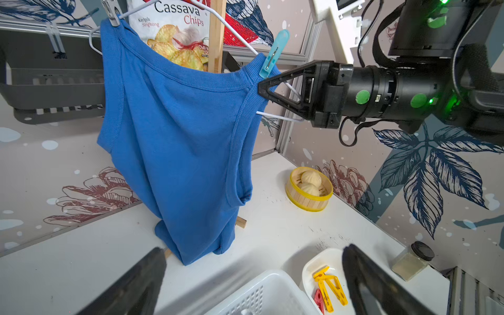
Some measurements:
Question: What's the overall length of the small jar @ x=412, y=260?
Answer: approximately 10.9cm

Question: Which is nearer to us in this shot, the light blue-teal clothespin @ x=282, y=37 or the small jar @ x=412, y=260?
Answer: the light blue-teal clothespin

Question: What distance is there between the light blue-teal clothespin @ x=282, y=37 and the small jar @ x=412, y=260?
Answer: approximately 59.9cm

